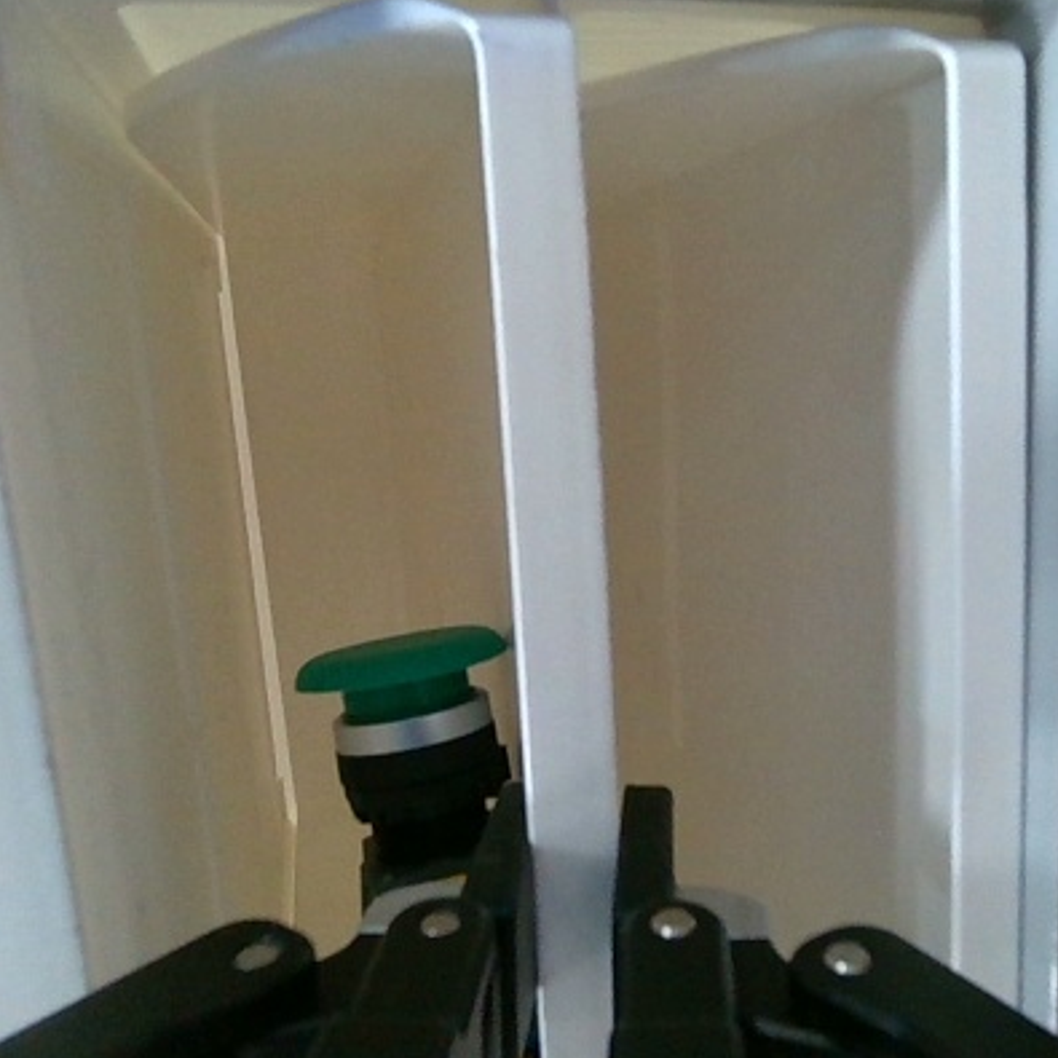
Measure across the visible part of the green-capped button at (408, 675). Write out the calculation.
Actual size ~ 3.1 cm
Endpoints: (319, 693), (495, 658)
Size in pixels = sqrt((495 - 319)**2 + (693 - 658)**2) = 179 px
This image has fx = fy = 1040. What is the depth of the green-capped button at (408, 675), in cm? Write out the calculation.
Depth = focal length * actual size / size in pixels = 1040 * 3.1 / 179 = 18.0 cm
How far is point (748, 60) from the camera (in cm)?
14.3
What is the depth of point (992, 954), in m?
0.163
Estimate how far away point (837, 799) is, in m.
0.200
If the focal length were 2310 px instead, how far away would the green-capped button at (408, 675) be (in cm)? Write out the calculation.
Depth = focal length * actual size / size in pixels = 2310 * 3.1 / 179 = 40.0 cm
